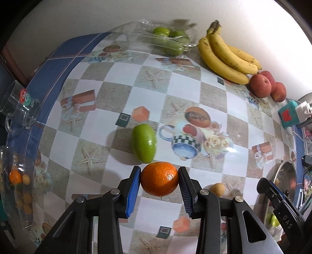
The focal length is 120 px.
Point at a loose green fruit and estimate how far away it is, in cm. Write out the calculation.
Position in the image: (143, 145)
Opposite edges: (143, 123), (144, 163)
Size in the image = sqrt((144 - 143)^2 + (163 - 123)^2) = 40 px
Real size ≈ 5.5 cm
Distance from the camera = focal length * real size / size in the image = 120 * 5.5 / 40 = 16.5 cm
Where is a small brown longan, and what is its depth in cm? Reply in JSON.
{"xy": [217, 189], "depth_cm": 15.9}
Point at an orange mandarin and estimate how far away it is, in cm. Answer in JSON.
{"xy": [159, 179], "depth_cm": 9.8}
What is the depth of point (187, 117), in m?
0.205
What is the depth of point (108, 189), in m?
0.163
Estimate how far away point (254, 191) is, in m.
0.178
